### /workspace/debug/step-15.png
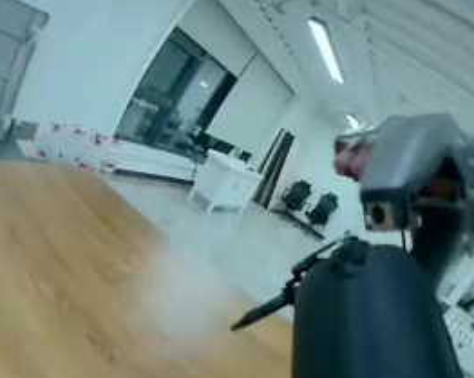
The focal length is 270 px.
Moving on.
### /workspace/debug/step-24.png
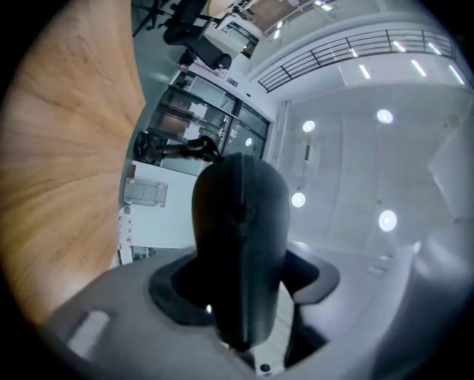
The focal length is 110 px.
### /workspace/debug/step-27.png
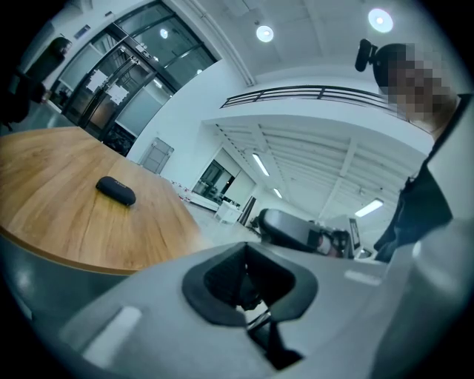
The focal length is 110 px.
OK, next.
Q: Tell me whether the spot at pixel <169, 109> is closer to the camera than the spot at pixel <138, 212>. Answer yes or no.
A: No.
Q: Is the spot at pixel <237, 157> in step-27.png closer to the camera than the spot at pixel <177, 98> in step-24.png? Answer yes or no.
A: No.
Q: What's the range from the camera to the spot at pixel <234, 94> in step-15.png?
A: About 4.86m.
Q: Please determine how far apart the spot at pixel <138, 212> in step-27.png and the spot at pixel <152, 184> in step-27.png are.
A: About 0.39m.
